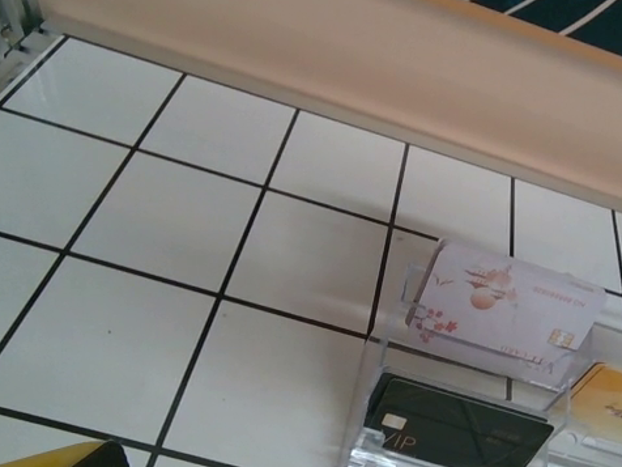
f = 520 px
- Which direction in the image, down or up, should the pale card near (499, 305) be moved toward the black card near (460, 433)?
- Down.
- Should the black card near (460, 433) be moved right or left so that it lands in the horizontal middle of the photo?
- Left.
